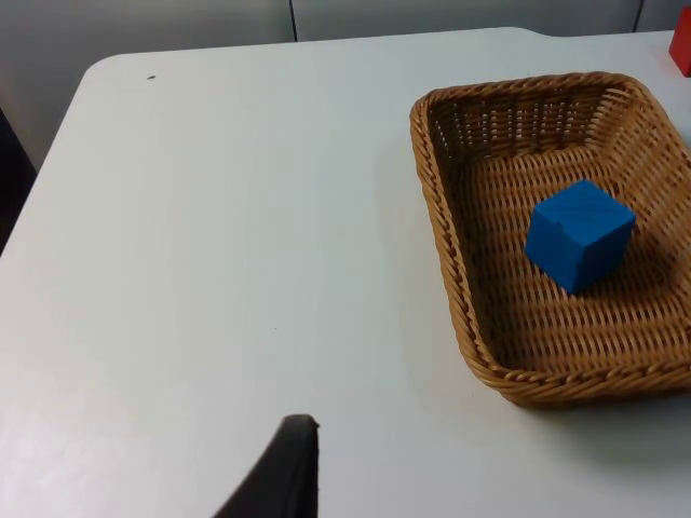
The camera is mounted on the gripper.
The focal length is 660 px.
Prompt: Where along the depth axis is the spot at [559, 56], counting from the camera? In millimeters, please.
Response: Approximately 710mm.

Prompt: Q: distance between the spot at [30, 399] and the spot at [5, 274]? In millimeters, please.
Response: About 136mm apart.

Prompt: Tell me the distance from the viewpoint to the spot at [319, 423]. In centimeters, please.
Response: The camera is 44.1cm from the spot at [319, 423].

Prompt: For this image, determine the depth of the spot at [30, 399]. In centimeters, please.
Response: 47.2cm or so.

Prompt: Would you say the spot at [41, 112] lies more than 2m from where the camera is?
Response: nope

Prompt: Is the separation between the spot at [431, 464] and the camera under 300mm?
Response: nope

